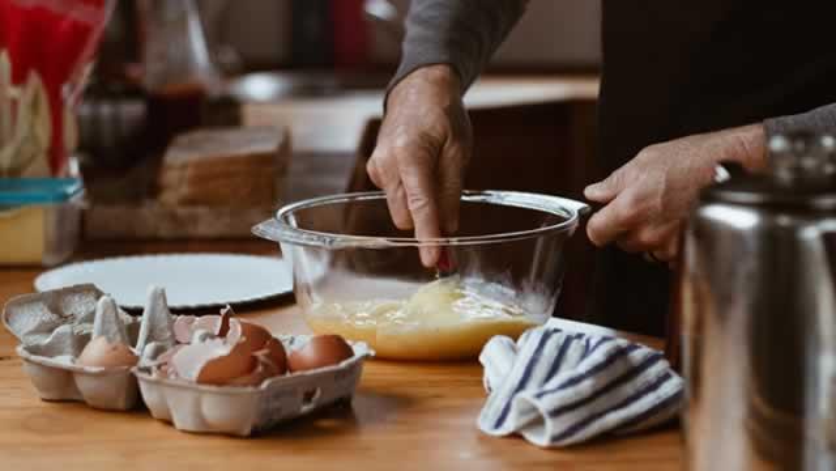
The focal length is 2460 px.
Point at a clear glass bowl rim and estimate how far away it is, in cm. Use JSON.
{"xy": [380, 242], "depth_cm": 189.3}
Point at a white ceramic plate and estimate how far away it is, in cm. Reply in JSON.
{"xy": [179, 278], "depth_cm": 227.3}
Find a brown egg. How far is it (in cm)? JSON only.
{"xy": [319, 353], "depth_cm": 171.7}
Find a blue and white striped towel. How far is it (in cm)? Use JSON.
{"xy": [575, 385], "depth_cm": 167.3}
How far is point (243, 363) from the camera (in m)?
1.668
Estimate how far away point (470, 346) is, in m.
1.913
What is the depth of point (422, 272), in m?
1.966
